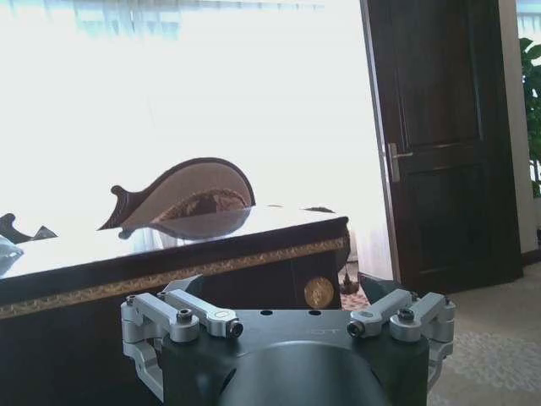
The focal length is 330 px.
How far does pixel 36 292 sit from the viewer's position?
34.3 cm

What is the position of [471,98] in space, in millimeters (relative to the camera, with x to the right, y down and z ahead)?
(1261, -654, 2014)

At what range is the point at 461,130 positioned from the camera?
79.27 inches

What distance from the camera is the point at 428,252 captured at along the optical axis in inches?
79.75

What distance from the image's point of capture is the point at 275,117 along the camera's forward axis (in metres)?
2.805

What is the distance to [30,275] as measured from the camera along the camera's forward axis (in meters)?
0.341

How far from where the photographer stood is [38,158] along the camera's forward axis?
7.450 ft

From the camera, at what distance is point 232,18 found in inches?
105.58

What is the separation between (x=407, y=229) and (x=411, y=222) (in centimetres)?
4.9

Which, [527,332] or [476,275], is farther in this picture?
[476,275]

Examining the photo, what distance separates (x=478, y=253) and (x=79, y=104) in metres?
2.881

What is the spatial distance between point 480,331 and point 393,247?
63.3cm

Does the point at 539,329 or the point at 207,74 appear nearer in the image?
the point at 539,329

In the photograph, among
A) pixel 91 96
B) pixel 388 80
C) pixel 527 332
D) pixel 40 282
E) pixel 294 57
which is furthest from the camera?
pixel 294 57

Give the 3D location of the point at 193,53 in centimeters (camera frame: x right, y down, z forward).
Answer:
(-57.2, -119.5, 259.8)

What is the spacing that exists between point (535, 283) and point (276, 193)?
6.097 feet

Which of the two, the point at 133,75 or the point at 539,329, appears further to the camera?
the point at 133,75

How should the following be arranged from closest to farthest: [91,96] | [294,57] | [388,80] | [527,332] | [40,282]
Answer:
[40,282]
[527,332]
[388,80]
[91,96]
[294,57]

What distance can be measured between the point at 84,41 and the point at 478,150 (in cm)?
277.0

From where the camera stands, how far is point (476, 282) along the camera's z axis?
2068mm

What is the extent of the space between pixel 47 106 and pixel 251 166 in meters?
1.519

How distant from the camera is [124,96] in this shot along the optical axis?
2.437 metres

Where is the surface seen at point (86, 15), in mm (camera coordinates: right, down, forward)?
(-1290, -1358, 2348)
